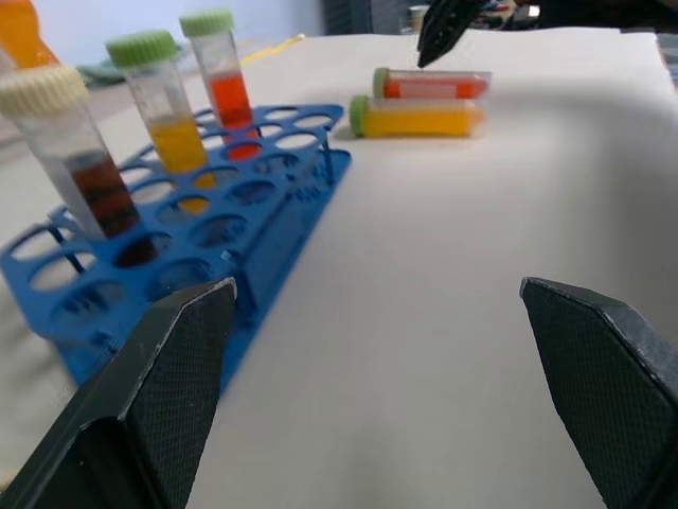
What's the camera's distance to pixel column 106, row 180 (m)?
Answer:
It's roughly 0.200 metres from the lens.
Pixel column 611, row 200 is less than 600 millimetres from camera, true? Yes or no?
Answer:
Yes
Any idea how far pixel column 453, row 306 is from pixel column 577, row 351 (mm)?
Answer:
My estimate is 121 millimetres.
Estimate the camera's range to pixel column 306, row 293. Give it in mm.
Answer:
222 millimetres, roughly.
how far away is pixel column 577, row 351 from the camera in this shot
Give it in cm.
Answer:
Pixel column 577, row 351 sits about 7.8 centimetres away.
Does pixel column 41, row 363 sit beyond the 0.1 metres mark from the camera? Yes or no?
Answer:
Yes
